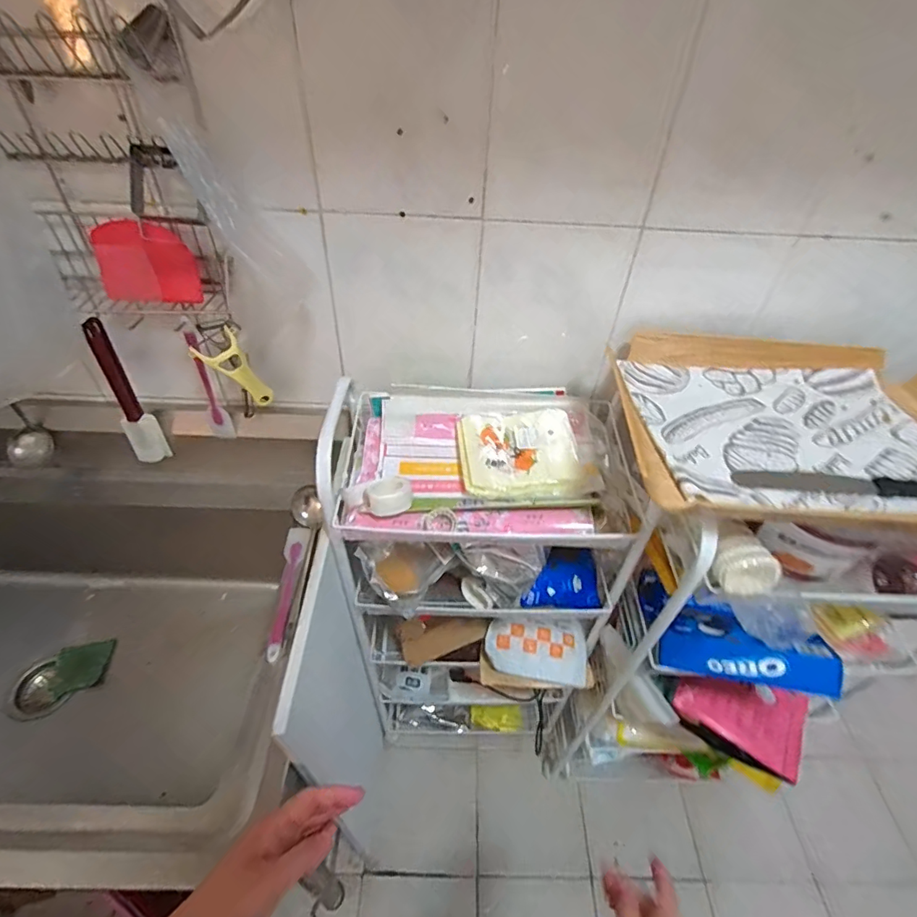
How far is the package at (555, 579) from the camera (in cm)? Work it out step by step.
Edges: (520, 599), (600, 599)
True span ≈ 12.7 cm
Apparent span = 600 - 520 = 80 px
Focal length ≈ 490 px
Depth = focal length * true span / apparent span = 490 * 12.7 / 80 = 77.8 cm
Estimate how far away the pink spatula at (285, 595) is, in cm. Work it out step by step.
Edges: (302, 526), (268, 662)
True span ≈ 20.0 cm
Apparent span = sqrt((302 - 268)^2 + (662 - 526)^2) = 140 px
Depth = focal length * true span / apparent span = 490 * 20.0 / 140 = 70.0 cm
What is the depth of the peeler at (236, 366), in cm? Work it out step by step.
Edges: (223, 326), (271, 404)
True span ≈ 13.4 cm
Apparent span = sqrt((271 - 223)^2 + (404 - 326)^2) = 92 px
Depth = focal length * true span / apparent span = 490 * 13.4 / 92 = 71.4 cm
